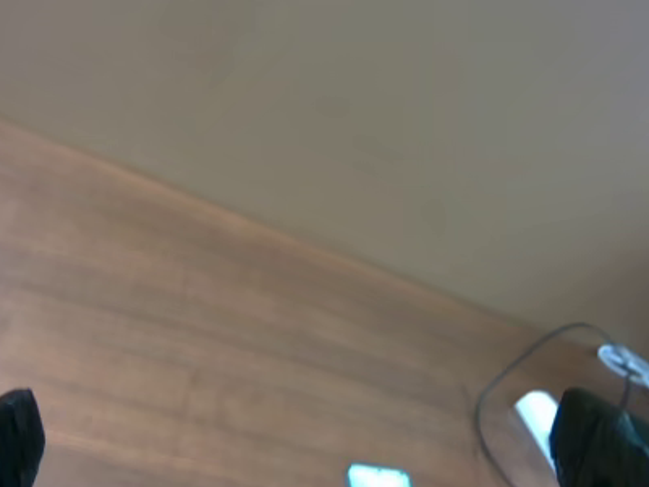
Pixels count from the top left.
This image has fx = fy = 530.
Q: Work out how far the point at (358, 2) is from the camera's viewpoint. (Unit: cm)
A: 56 centimeters
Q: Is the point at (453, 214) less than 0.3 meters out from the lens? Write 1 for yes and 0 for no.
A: 0
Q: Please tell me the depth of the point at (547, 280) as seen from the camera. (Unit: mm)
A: 850 millimeters
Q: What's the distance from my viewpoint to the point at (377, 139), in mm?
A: 671 millimeters
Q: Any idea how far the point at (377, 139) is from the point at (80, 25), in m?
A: 0.37 meters
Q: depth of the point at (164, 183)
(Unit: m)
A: 0.68 meters
